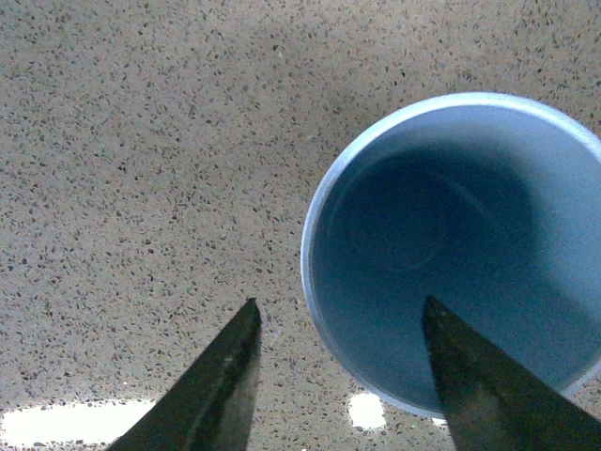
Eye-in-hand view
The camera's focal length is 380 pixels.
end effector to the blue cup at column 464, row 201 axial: 7.4 cm
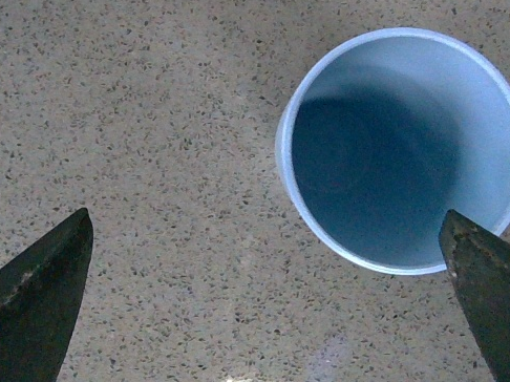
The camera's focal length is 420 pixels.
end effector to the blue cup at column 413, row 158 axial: 8.3 cm
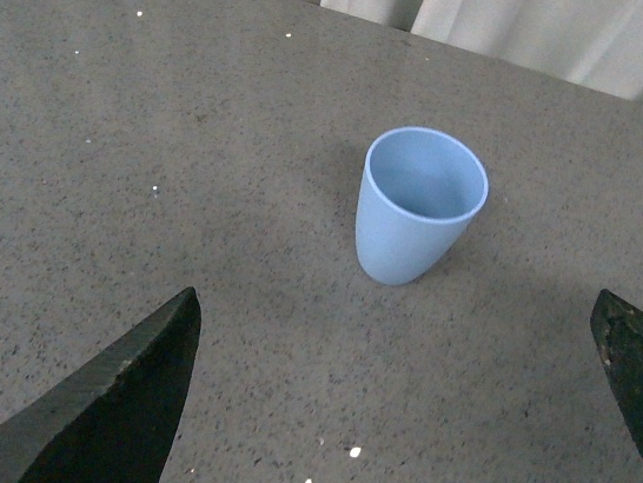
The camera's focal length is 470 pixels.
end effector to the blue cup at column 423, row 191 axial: 23.2 cm
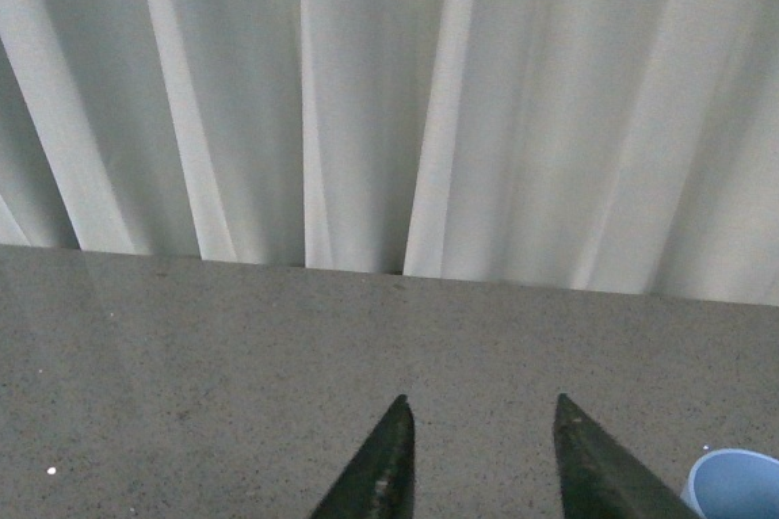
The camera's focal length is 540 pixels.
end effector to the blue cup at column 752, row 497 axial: 13.7 cm
